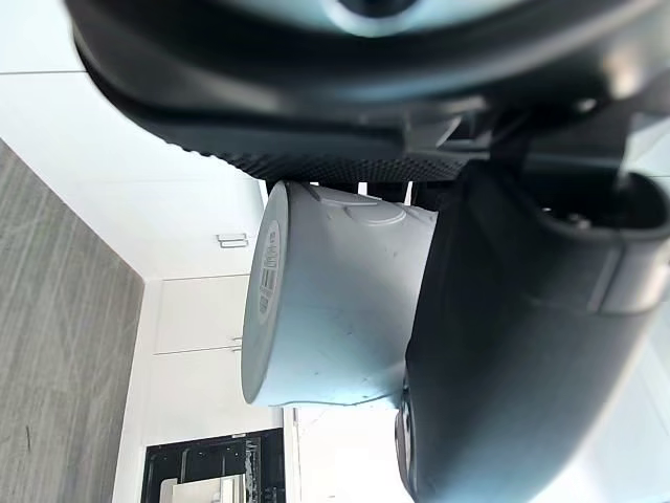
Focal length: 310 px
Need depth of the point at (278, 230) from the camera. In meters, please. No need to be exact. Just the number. 0.08
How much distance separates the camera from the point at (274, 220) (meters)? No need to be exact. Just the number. 0.08
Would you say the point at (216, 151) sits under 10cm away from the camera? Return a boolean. true
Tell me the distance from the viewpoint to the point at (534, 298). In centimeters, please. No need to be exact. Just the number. 4
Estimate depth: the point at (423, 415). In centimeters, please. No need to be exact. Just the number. 6
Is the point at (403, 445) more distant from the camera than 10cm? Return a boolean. false
